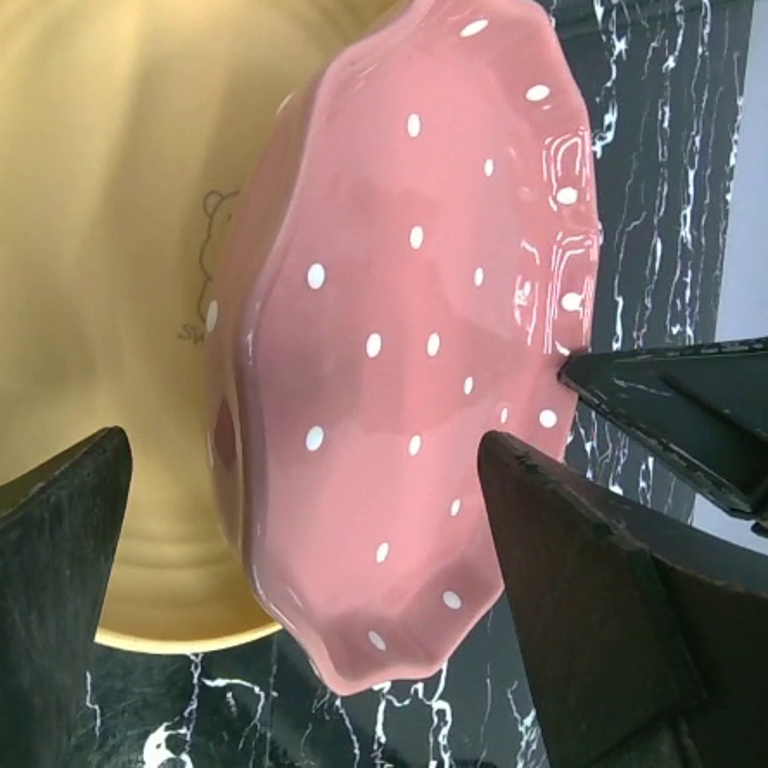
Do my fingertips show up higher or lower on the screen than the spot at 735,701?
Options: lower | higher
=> higher
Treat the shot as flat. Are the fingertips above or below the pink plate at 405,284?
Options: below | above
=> below
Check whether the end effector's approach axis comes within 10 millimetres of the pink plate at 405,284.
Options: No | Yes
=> No
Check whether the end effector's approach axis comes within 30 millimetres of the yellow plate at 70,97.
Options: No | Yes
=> No
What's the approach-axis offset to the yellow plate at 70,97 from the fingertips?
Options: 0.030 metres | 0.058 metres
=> 0.058 metres
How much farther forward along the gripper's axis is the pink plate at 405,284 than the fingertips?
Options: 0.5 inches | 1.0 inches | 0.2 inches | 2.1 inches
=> 2.1 inches
